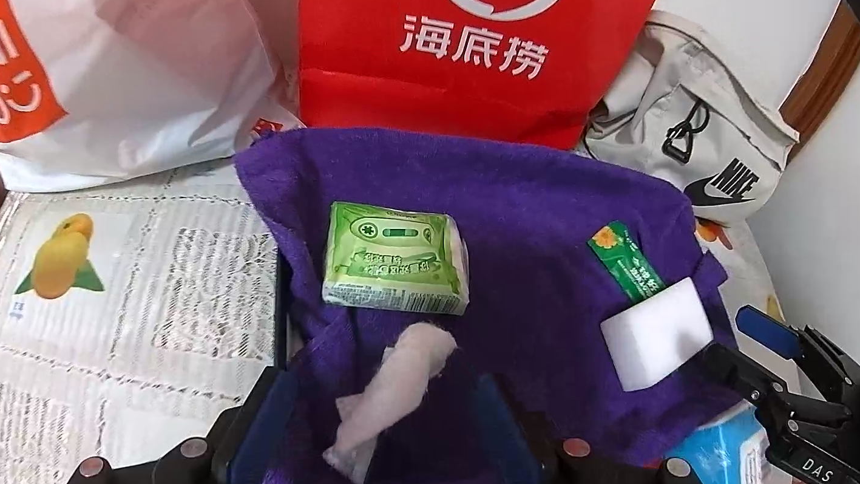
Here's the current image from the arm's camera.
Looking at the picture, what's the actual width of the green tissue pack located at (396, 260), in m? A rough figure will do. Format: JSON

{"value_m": 0.05}

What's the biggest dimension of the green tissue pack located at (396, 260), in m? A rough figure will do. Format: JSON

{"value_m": 0.07}

